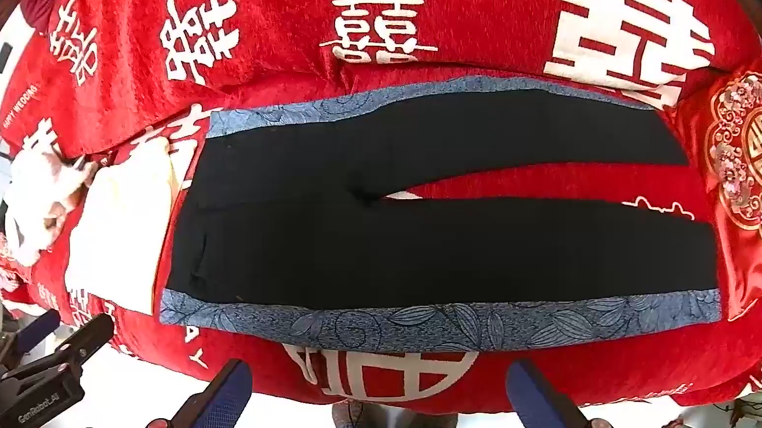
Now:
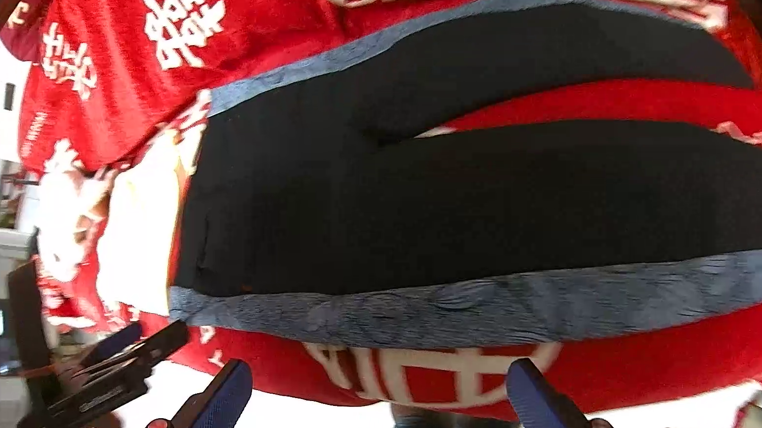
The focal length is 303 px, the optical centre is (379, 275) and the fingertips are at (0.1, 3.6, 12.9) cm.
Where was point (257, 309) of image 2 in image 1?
[251, 316]
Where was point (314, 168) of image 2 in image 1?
[305, 206]
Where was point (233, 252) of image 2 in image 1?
[229, 266]
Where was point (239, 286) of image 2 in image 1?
[233, 296]
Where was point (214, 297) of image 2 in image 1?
[208, 302]
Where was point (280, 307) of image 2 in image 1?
[272, 315]
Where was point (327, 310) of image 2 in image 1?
[310, 321]
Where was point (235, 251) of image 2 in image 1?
[231, 266]
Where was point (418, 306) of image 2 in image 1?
[380, 321]
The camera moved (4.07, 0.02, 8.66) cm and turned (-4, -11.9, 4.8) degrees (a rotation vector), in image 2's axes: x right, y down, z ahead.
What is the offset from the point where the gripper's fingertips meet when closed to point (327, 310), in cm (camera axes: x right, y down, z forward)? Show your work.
Same point in image 1: (310, 321)
Lens distortion: small
With the camera's turn undone = (310, 321) rotated by (4, 11.9, -4.8) degrees = (377, 302)
Parallax in x = 377 - 327 = 50 px
Pixels from centre = 377 - 379 = -2 px
Depth = (focal length * move right - pixels from centre * move ahead) / parallax = (303 * 4.07 - (-2) * 8.66) / 50 = (1233.21 - (-17.32)) / 50 = 1250.53 / 50 = 25.0 cm
Right of the camera = (x - centre x) * depth / focal length = (327 - 379) * 25.0 / 303 = -4.3 cm
Down from the camera = (y - centre y) * depth / focal length = (310 - 275) * 25.0 / 303 = 2.9 cm
Offset = (right, down, depth) - fingertips = (-4.3, 2.9, 25.0) - (0.1, 3.6, 12.9) = (-4.4, -0.7, 12.1) cm
Between the fingers? no
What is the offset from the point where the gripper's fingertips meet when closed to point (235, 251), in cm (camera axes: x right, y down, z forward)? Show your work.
Same point in image 1: (231, 266)
Lens distortion: small
With the camera's turn undone = (231, 266) rotated by (4, 11.9, -4.8) degrees = (301, 255)
Parallax in x = 301 - 235 = 66 px
Pixels from centre = 301 - 379 = -78 px
Depth = (focal length * move right - pixels from centre * move ahead) / parallax = (303 * 4.07 - (-78) * 8.66) / 66 = (1233.21 - (-675.48)) / 66 = 1908.69 / 66 = 28.9 cm
Right of the camera ≈ -14.9 cm
Down from the camera ≈ -2.4 cm
Offset = (right, down, depth) - fingertips = (-14.9, -2.4, 28.9) - (0.1, 3.6, 12.9) = (-15.0, -6.0, 16.0) cm
Between the fingers? no
